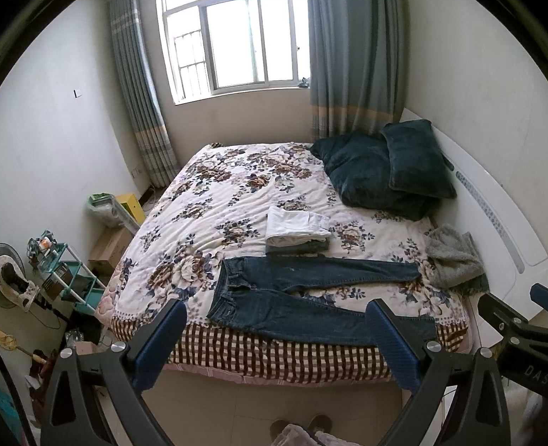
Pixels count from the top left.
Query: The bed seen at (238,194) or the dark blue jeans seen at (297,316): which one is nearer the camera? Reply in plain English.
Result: Of the bed seen at (238,194) and the dark blue jeans seen at (297,316), the camera is closer to the dark blue jeans.
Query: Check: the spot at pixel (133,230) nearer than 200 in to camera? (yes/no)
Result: yes
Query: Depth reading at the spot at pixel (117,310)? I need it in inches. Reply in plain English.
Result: Along the camera's viewing axis, the spot at pixel (117,310) is 32.2 in out.
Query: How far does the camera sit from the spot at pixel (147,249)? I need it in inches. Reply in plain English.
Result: The spot at pixel (147,249) is at a depth of 44.3 in.
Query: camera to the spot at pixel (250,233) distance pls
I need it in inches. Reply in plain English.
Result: The depth of the spot at pixel (250,233) is 45.6 in.
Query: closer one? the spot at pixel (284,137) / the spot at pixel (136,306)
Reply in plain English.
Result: For the spot at pixel (284,137) versus the spot at pixel (136,306), closer to the camera is the spot at pixel (136,306).
